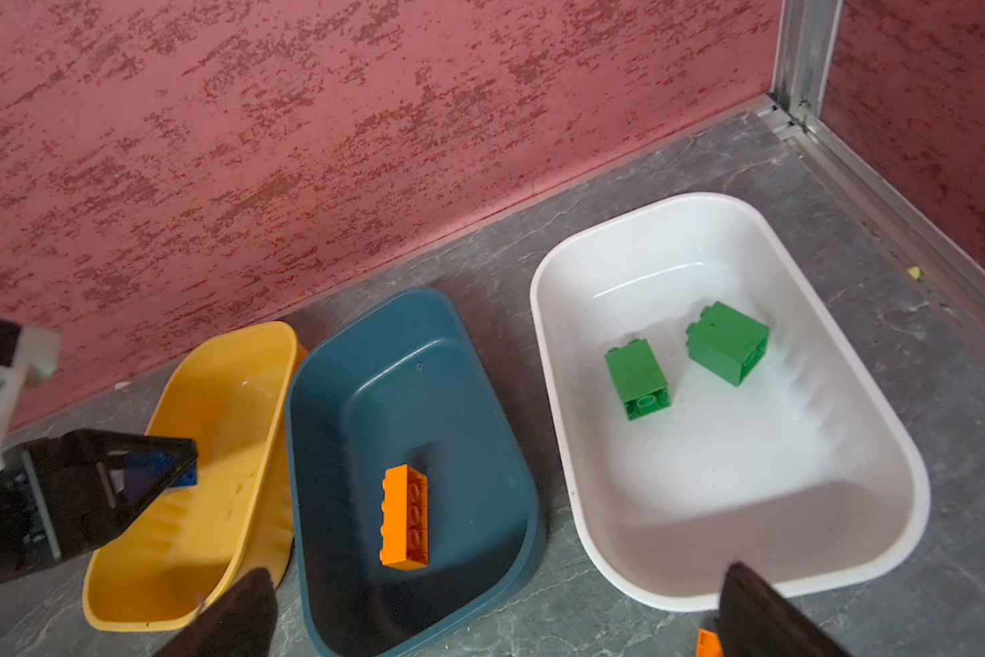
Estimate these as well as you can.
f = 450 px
Input: To land on the square green brick seen at (727, 337), should the orange brick seen at (406, 555) move up or down on screen?
Output: Up.
Input: If the robot picked up the white container seen at (776, 474), would it need to carry it left or right to reach the orange brick seen at (406, 555)?
Output: Left.
Input: Tell me: does a rightward step of the gripper take it away from the square green brick seen at (727, 337)? Write 1 for yes and 0 for no.
Output: 0
Input: Starting at the square green brick seen at (727, 337) in the picture, would you move down or up to reach the white container seen at (776, 474)?
Output: Down.
